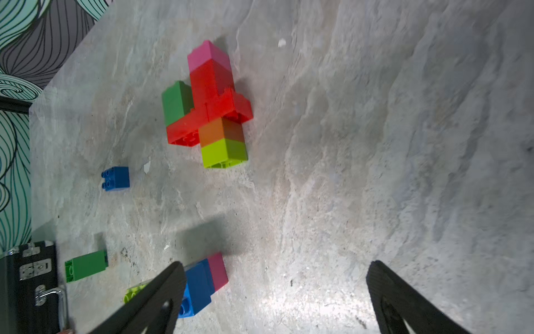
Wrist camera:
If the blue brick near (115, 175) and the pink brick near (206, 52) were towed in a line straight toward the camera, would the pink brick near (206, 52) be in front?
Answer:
yes
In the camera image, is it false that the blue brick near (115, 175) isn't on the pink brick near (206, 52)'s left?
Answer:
yes
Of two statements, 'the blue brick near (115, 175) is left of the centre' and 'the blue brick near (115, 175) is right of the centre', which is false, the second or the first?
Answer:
the second
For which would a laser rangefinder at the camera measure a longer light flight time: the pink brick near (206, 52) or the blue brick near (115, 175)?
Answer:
the blue brick
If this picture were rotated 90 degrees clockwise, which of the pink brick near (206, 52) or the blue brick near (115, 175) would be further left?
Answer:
the blue brick
